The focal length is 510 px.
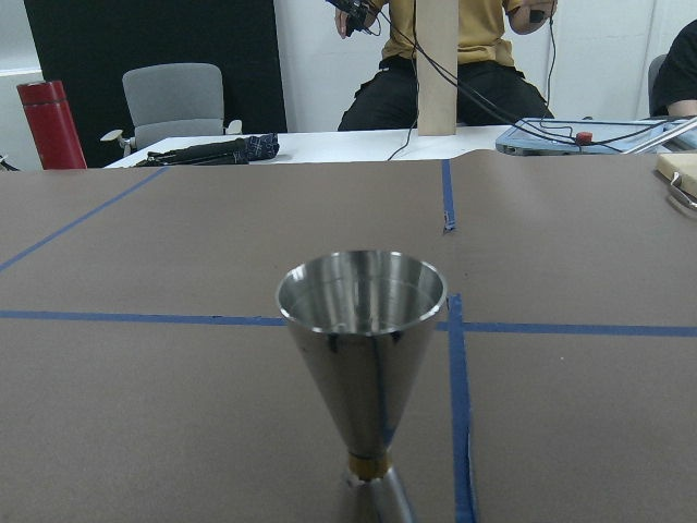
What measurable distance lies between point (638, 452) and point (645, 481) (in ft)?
0.05

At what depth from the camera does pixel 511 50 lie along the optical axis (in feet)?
5.23

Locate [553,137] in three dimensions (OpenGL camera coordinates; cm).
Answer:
(41.4, 25.6, -102.4)

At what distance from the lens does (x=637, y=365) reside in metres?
0.28

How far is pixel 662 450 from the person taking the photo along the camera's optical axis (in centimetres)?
22.9

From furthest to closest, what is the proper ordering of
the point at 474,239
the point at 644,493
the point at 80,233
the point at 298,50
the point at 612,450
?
the point at 298,50 → the point at 80,233 → the point at 474,239 → the point at 612,450 → the point at 644,493

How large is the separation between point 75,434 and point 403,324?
203 mm

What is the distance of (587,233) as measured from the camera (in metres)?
0.44

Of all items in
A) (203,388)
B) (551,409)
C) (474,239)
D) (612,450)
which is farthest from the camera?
(474,239)

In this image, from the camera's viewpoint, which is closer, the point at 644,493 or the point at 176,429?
the point at 644,493

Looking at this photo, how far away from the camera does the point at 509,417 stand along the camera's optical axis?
0.25 m

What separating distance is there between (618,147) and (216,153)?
0.78 metres

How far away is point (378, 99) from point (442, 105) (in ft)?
0.98

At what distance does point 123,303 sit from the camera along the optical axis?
38.8 cm

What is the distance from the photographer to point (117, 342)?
34.1 cm

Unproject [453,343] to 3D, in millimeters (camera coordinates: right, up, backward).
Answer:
(65, -49, -313)

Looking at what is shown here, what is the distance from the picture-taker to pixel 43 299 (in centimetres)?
40.6

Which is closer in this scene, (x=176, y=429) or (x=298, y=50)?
(x=176, y=429)

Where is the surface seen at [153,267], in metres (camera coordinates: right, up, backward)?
(-0.172, -0.003, -0.443)

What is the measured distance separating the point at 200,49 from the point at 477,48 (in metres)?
1.35

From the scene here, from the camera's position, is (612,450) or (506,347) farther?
(506,347)

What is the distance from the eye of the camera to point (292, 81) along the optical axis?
2.46 m

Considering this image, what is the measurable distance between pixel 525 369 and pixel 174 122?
7.685 ft
